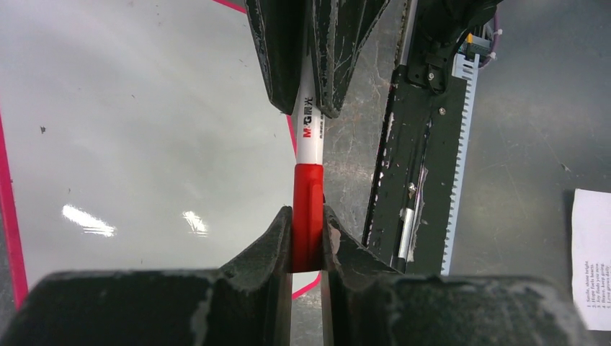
- farther from lens, the spot at (386, 91) or the spot at (313, 163): the spot at (386, 91)
- the spot at (532, 29) range from camera: 51.8 cm
- depth of the spot at (148, 91): 26.6 cm
